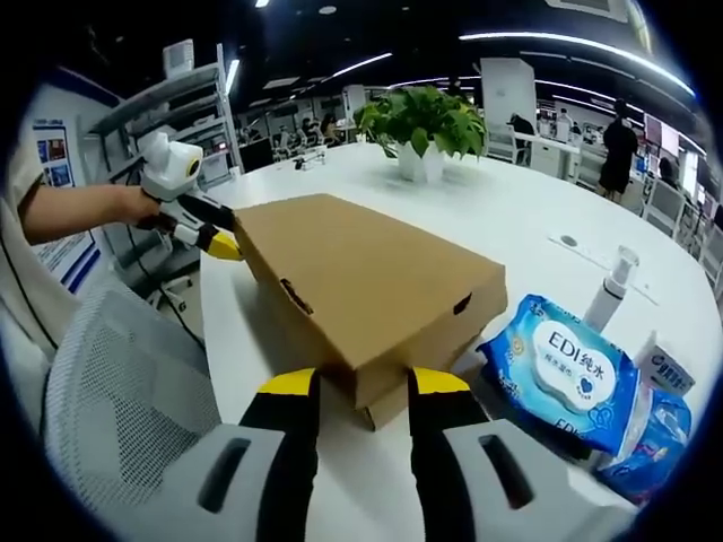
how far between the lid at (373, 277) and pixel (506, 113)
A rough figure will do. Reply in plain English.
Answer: Just about 579 cm.
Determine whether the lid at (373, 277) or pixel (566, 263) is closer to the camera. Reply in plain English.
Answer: The lid at (373, 277) is closest.
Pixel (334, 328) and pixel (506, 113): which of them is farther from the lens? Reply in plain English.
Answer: pixel (506, 113)
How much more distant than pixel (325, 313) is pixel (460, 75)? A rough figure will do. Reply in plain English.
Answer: Pixel (460, 75) is farther by 394 cm.
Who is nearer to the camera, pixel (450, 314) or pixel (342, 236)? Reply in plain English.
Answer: Closer: pixel (450, 314)
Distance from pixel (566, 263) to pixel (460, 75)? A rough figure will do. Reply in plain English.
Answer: Estimated: 639 cm.
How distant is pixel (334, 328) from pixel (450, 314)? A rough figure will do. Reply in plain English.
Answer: Looks like 6 cm.
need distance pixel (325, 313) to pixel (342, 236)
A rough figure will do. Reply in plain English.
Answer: Around 10 cm, point to point.
